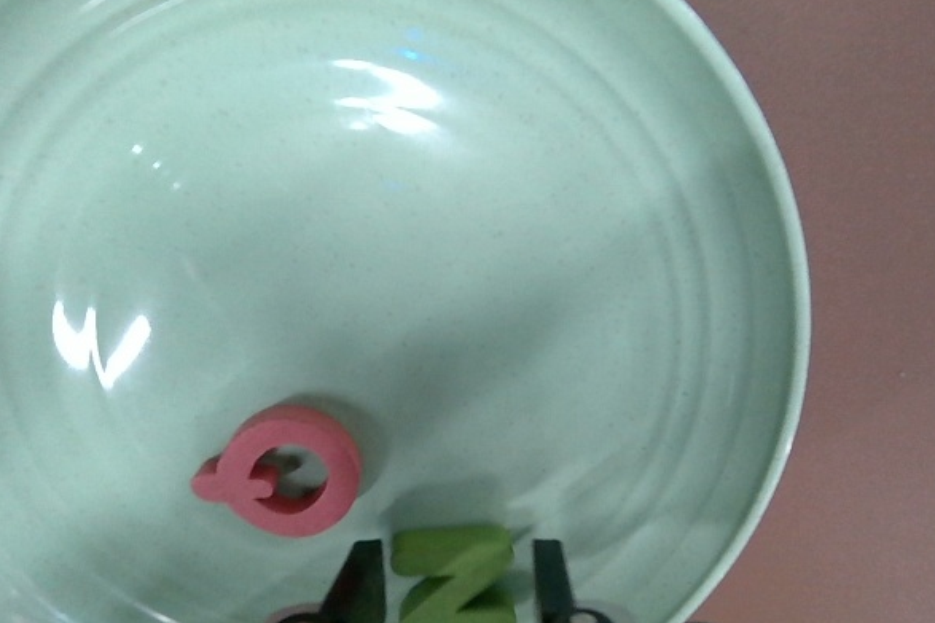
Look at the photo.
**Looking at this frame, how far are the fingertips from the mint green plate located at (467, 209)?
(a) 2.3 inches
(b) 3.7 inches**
b

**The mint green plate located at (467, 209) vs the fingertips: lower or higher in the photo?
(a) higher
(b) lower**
a

